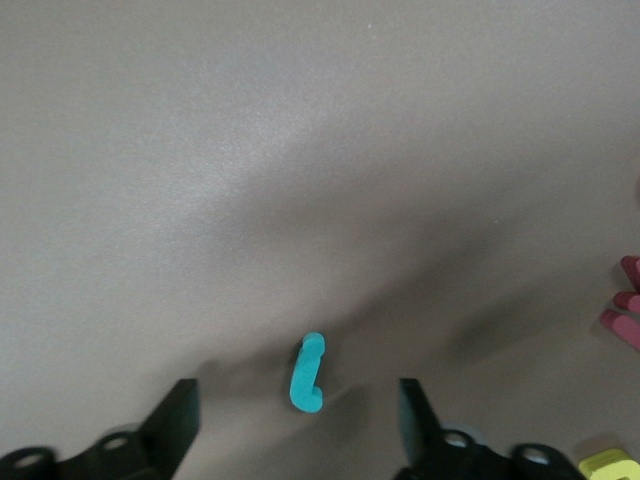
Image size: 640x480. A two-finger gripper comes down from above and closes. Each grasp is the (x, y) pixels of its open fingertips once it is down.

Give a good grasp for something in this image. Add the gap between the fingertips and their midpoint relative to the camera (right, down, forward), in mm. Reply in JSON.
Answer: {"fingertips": [[266, 369], [347, 369]], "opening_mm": 35, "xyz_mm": [-7, 54, 167]}

